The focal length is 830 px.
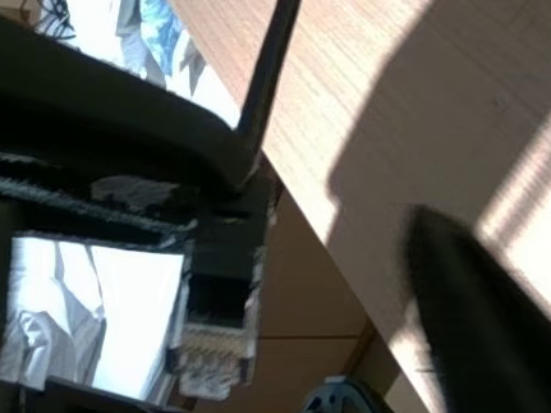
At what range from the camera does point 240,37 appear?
0.555 metres

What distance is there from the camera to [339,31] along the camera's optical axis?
1.510ft

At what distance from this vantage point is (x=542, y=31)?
0.339 m

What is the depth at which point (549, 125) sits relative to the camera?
1.094ft

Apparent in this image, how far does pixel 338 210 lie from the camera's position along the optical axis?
0.452 meters

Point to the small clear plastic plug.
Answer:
(211, 340)

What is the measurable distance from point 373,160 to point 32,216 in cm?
29.7

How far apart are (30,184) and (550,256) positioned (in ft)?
0.775

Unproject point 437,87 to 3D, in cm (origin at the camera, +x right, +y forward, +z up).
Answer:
(7.0, 38.9, 5.2)

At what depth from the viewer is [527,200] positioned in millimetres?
340

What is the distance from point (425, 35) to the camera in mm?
398

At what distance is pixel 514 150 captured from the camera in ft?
1.137

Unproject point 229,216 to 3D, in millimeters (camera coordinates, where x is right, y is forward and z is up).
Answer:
(-8, 136, -2)
